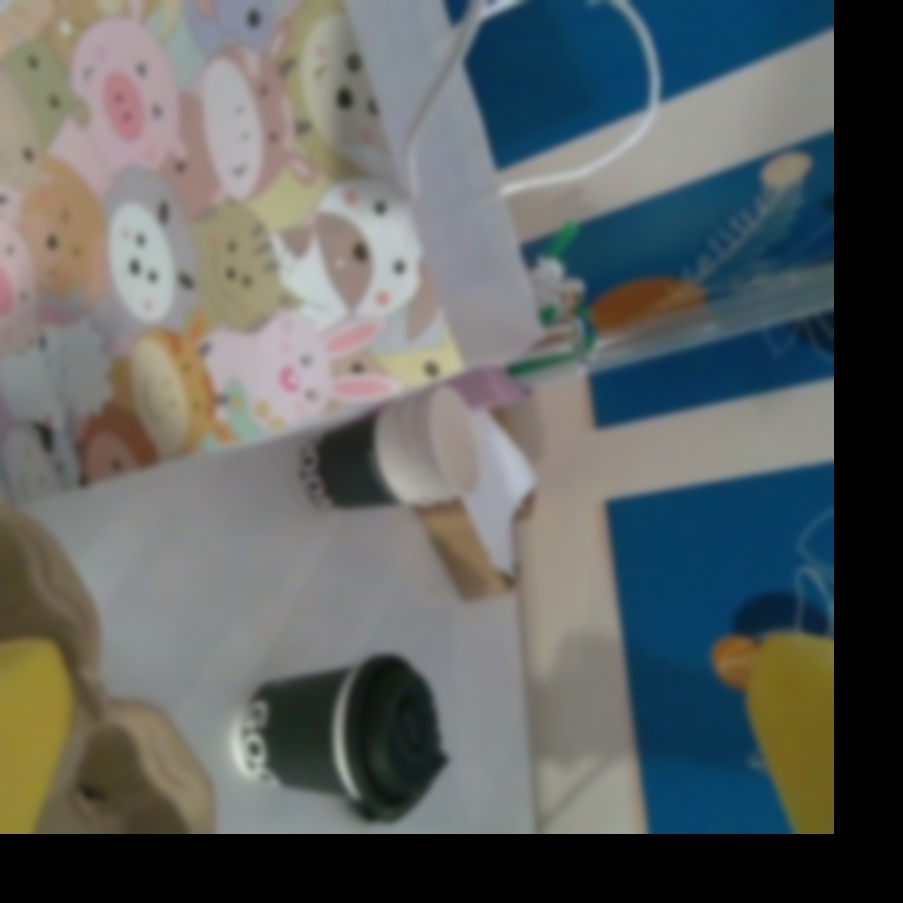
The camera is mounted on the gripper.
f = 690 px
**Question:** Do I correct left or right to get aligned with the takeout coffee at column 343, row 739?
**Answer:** left

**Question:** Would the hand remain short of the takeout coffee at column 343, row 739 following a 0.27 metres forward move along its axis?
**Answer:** no

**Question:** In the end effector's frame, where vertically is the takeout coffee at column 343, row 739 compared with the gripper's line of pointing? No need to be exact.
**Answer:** 0.27 metres down

